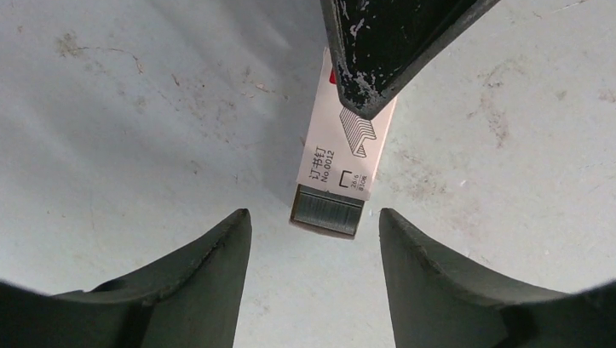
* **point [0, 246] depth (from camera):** 199 mm
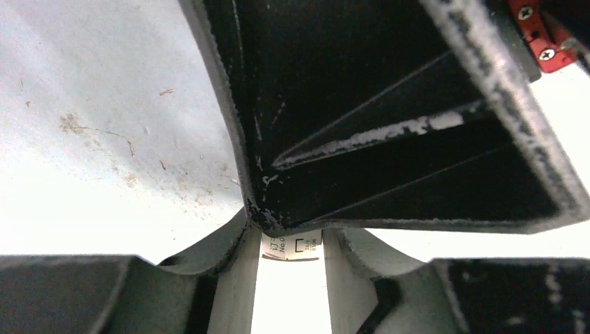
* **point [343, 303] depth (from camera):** 113 mm
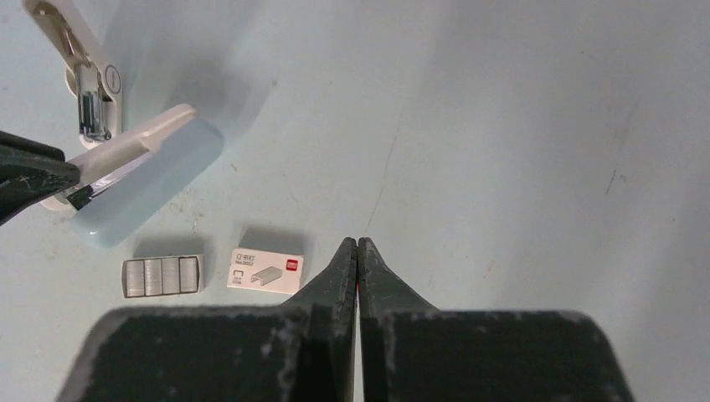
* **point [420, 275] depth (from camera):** 306 mm
